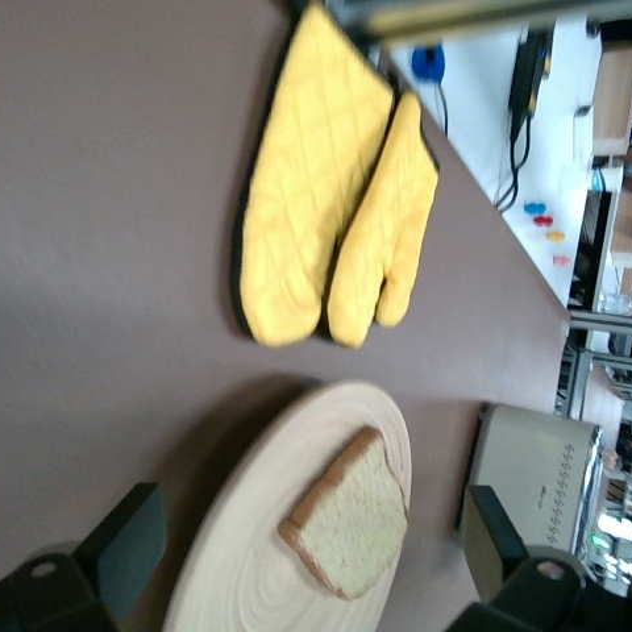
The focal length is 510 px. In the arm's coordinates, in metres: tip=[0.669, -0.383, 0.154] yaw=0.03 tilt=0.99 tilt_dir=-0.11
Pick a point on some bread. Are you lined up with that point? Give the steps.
Bread: at (346, 527)
Where the gripper would land if it went straight down: (59, 417)
Error right in the image ≈ 0.194 m
Error up in the image ≈ -0.159 m
Image right, in the arm's axes = (cos(yaw), sin(yaw)) = (cos(0.03), sin(0.03)) = (1.000, 0.030)
Image up, in the arm's axes = (-sin(yaw), cos(yaw)) = (-0.030, 1.000)
Move = error right × image right + error up × image up = 0.194 × (1.000, 0.030) + (-0.159) × (-0.030, 1.000) = (0.199, -0.153) m
New position = tip + move = (0.669, -0.383) + (0.199, -0.153) = (0.868, -0.536) m
Length of the move = √(0.199² + (-0.153)²) = 0.251 m
Lined up (within 0.02 m)? 0.251 ≥ 0.02, so no
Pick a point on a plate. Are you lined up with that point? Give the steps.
Plate: at (244, 579)
Where the gripper would land if it went straight down: (59, 417)
Error right in the image ≈ 0.105 m
Error up in the image ≈ -0.160 m
Image right, in the arm's axes = (cos(yaw), sin(yaw)) = (cos(0.03), sin(0.03)) = (1.000, 0.030)
Image up, in the arm's axes = (-sin(yaw), cos(yaw)) = (-0.030, 1.000)
Move = error right × image right + error up × image up = 0.105 × (1.000, 0.030) + (-0.160) × (-0.030, 1.000) = (0.110, -0.157) m
New position = tip + move = (0.669, -0.383) + (0.110, -0.157) = (0.779, -0.540) m
Length of the move = √(0.110² + (-0.157)²) = 0.192 m
Lined up (within 0.02 m)? 0.192 ≥ 0.02, so no
